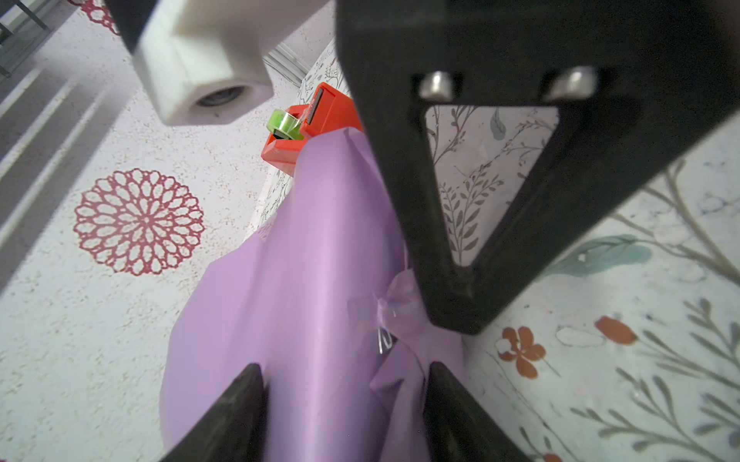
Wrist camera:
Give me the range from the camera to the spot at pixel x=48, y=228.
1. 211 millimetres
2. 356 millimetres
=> 2
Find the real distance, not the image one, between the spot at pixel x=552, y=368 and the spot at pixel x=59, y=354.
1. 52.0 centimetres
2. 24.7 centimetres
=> 1
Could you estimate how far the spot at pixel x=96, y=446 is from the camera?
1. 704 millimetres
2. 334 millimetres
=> 2
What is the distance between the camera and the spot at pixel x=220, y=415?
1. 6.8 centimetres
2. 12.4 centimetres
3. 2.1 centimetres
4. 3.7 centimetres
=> 1
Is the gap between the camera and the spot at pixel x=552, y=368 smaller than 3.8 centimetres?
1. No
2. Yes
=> 1
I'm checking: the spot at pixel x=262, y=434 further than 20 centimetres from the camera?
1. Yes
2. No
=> 2
